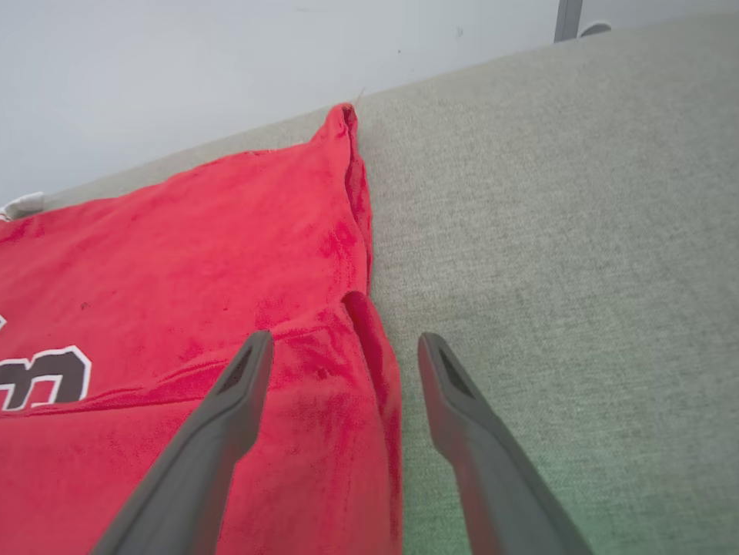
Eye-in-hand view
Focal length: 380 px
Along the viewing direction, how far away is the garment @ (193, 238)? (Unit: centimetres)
20.8 cm
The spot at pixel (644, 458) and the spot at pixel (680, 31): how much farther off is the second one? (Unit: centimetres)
14.1 cm
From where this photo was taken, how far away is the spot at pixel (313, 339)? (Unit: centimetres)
14.6 cm
